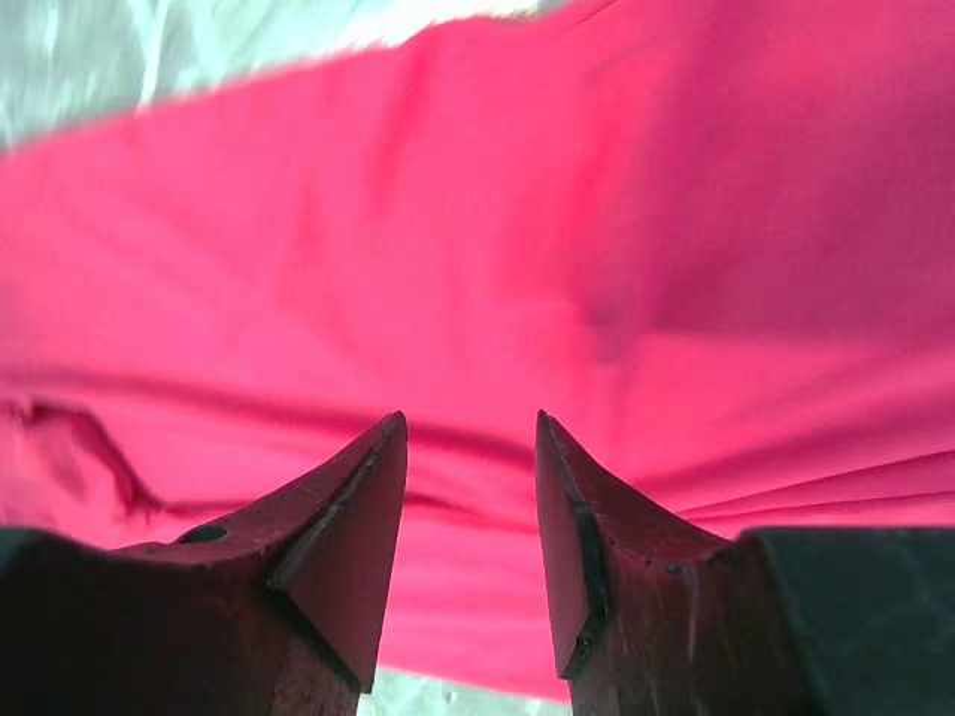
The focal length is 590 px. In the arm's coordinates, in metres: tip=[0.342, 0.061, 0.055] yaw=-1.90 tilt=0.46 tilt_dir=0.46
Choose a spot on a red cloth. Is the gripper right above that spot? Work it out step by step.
Red cloth: pixel (596, 196)
Spot straight below the gripper: (519, 344)
Gap right in the picture ≈ 0.021 m
Gap up in the picture ≈ 0.048 m
Picture right, in the arm's axes = (cos(yaw), sin(yaw)) = (cos(-1.90), sin(-1.90)) = (-0.323, -0.946)
Picture up, in the arm's axes = (-sin(yaw), cos(yaw)) = (0.946, -0.323)
Move = gap right × picture right + gap up × picture up = 0.021 × (-0.323, -0.946) + 0.048 × (0.946, -0.323) = (0.039, -0.035) m
Goal = tip + move = (0.342, 0.061) + (0.039, -0.035) = (0.381, 0.026) m
Distance to move = √(0.039² + (-0.035)²) = 0.052 m
Lined up (within 0.02 m)? 0.052 ≥ 0.02, so no
